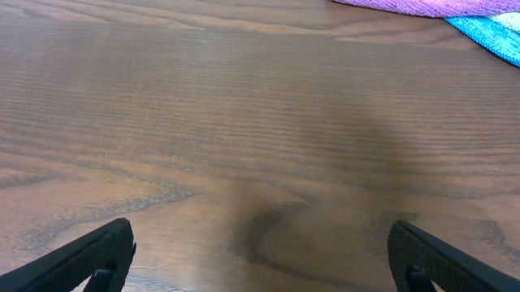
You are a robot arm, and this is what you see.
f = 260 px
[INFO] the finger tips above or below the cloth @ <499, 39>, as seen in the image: below
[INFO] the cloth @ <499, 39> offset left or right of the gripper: right 0.25 meters
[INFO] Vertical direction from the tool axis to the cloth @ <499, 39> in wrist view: up
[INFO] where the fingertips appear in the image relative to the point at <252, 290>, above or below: above
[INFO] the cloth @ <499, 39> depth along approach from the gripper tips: 0.22 meters
